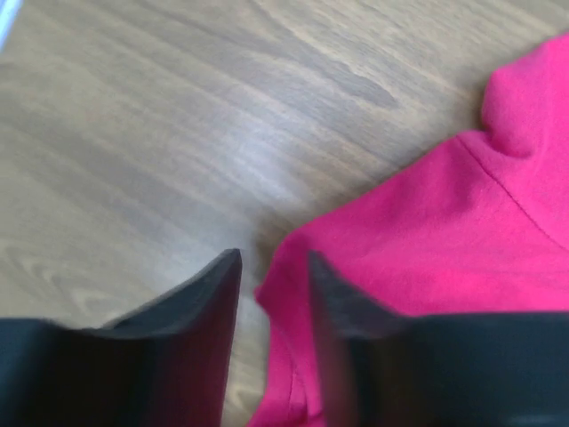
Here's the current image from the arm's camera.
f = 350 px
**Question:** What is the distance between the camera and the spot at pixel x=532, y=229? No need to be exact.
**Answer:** Somewhere near 15 cm.

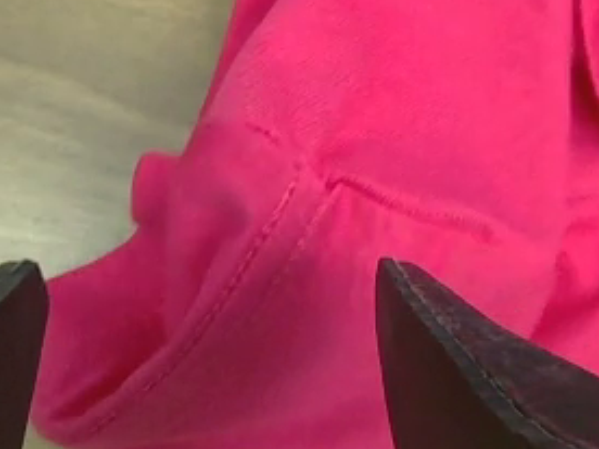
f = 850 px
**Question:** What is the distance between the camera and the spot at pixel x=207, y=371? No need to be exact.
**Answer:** Somewhere near 17 cm.

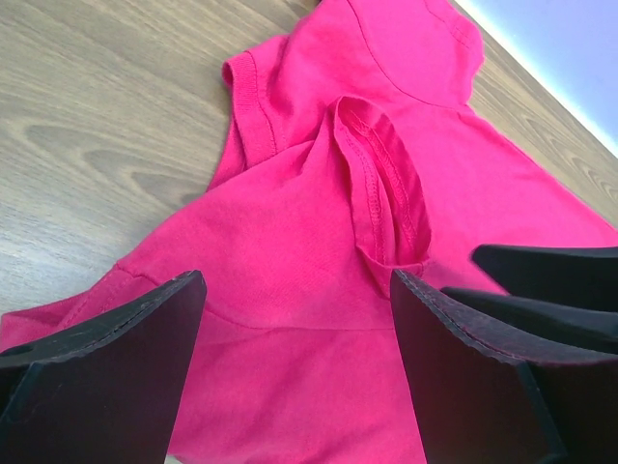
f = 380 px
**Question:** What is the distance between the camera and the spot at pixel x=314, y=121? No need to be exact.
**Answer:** Somewhere near 24 cm.

